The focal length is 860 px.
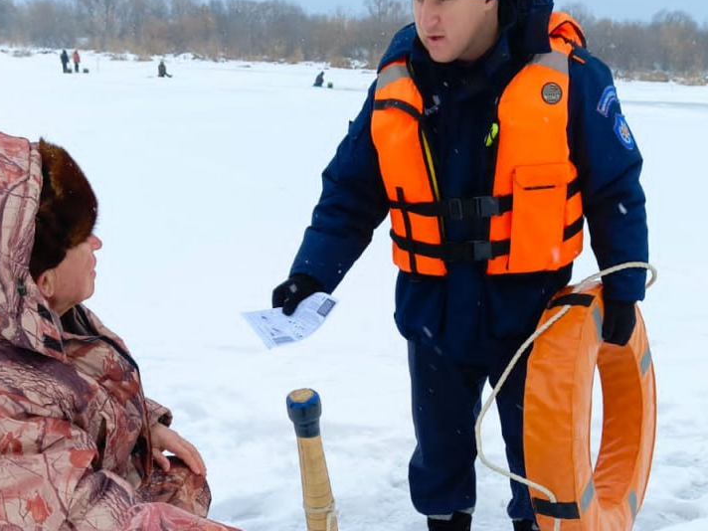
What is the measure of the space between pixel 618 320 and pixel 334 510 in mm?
915

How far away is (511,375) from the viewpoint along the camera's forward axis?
2.39 meters

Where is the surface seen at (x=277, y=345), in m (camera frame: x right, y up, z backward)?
(-0.19, -0.20, -2.10)

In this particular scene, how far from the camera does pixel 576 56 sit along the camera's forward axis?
2.15m

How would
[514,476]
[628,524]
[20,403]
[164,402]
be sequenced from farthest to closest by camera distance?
[164,402] → [628,524] → [514,476] → [20,403]

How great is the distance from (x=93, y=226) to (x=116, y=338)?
0.40 metres

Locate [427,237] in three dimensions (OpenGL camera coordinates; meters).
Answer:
(0.19, 0.07, -2.28)

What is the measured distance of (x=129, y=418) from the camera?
193cm

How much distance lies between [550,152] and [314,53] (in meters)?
56.9

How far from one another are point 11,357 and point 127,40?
6078 cm

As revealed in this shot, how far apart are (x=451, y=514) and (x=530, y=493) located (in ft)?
1.55

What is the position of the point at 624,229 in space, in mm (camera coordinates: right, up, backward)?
(686, 91, -2195)

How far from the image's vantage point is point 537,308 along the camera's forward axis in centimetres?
231

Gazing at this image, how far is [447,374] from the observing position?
95.0 inches

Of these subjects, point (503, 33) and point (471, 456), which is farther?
point (471, 456)

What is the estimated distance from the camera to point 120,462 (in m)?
1.92

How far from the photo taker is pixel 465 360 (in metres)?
2.37

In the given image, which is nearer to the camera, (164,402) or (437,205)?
(437,205)

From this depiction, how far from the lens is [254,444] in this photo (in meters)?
3.37

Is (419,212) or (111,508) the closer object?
(111,508)

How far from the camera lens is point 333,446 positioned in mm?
3380

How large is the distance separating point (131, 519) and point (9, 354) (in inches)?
15.6

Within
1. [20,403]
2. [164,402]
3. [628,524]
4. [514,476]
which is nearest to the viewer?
[20,403]
